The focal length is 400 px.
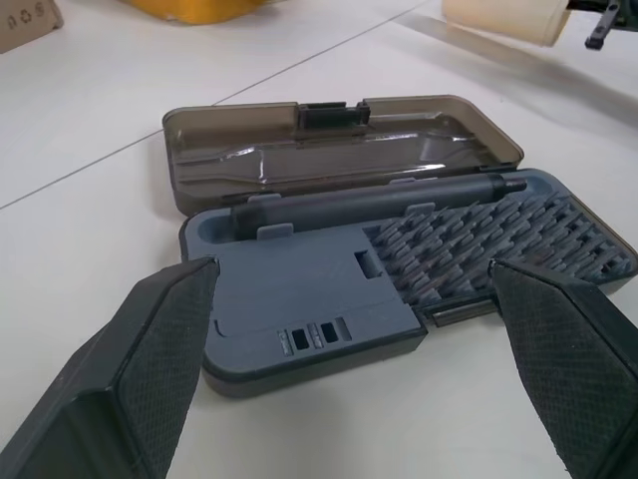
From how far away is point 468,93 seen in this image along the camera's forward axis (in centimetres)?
31.8

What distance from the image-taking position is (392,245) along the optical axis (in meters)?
0.168

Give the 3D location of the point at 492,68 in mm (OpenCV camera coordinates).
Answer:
(161, -161, 362)

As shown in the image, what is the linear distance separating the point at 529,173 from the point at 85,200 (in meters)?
0.232

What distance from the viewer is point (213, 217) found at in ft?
0.545

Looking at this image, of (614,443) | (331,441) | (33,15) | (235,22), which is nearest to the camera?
(614,443)

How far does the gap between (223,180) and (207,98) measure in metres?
0.092

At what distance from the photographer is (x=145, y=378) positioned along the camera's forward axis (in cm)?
6.2

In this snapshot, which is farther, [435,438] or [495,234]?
[495,234]

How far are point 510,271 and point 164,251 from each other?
138 millimetres

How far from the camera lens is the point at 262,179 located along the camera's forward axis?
0.208 meters

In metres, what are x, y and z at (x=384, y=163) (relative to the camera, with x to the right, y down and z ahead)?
(0.039, -0.046, 0.233)

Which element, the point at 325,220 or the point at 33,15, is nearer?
the point at 325,220

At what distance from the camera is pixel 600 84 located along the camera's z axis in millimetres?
365

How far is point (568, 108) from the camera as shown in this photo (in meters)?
0.321

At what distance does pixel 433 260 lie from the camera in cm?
16.3

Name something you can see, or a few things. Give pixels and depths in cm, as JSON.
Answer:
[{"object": "case", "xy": [328, 290], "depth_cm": 15.0}]

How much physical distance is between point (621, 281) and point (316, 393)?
151mm
